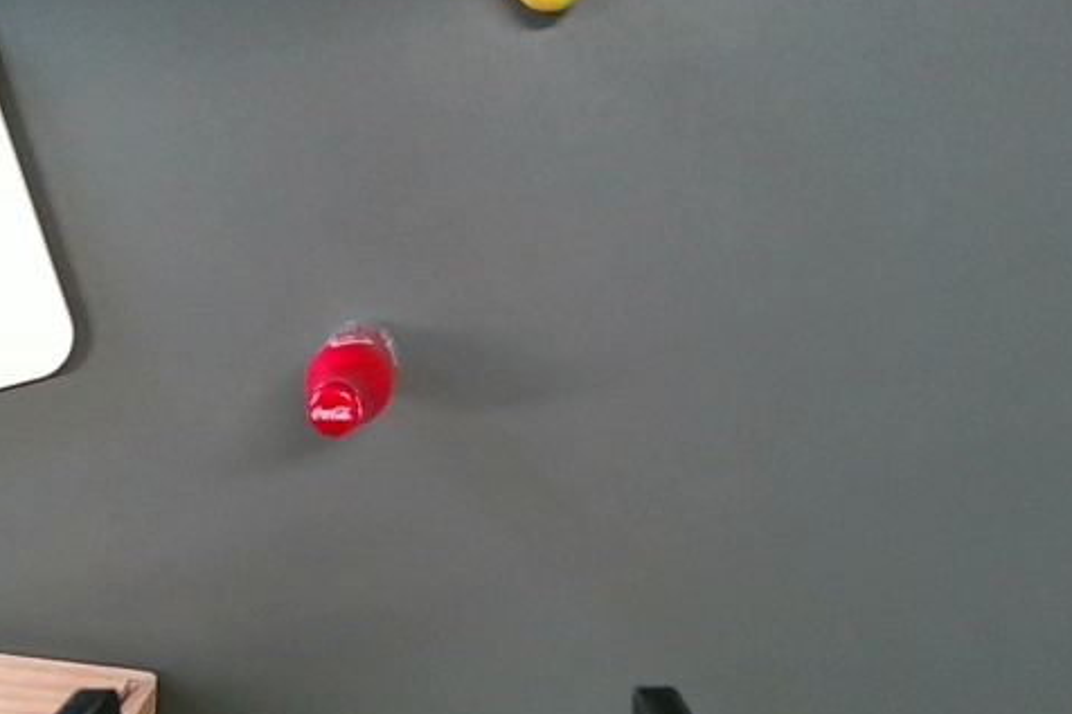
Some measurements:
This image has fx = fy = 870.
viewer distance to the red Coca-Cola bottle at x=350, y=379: 49 cm.
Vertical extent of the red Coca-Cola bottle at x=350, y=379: 14 cm.
